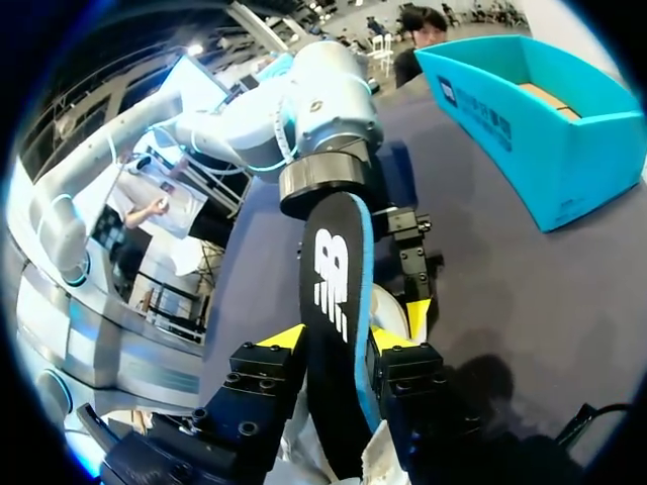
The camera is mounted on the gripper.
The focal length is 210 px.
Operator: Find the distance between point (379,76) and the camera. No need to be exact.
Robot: ~292 cm
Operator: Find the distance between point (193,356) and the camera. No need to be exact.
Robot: ~61 cm
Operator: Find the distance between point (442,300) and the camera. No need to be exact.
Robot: ~19 cm
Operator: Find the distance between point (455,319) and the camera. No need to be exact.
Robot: ~18 cm
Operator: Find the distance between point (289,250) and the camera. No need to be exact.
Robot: ~38 cm
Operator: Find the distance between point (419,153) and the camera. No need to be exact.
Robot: ~32 cm
